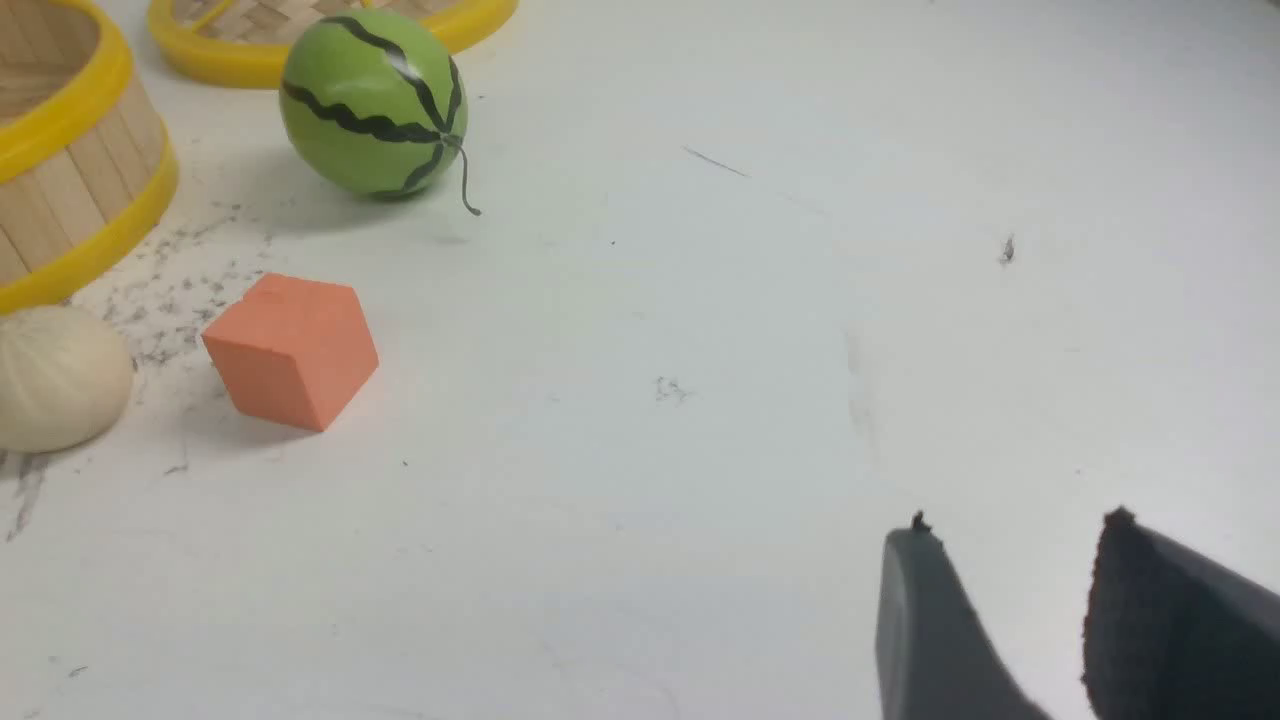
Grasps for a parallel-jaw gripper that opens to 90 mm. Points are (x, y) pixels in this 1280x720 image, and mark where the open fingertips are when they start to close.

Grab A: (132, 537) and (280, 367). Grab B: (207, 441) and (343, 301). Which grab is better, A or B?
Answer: B

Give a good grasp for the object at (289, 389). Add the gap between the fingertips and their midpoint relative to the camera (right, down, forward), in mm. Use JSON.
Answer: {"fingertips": [[201, 360], [361, 437]], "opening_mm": 77, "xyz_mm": [-128, 7, 305]}

